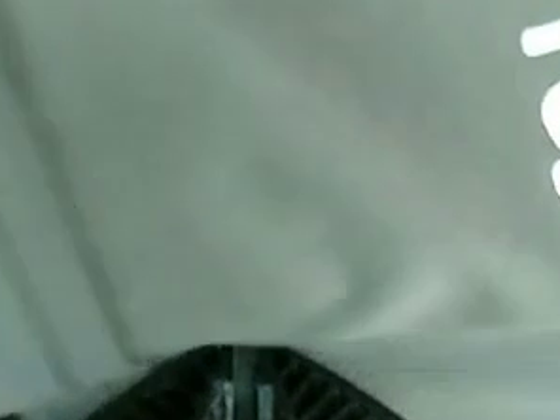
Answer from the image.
### quick q: the grey shirt at (311, 69) under 69 millimetres from the cam? Yes or no?
no

### What depth does the camera see point (315, 330) at in millimeters? Don't use digits.
one hundred twenty-seven millimetres

### Estimate the camera's range to point (455, 396). [millimeters] Don't use digits.
one hundred thirty-nine millimetres

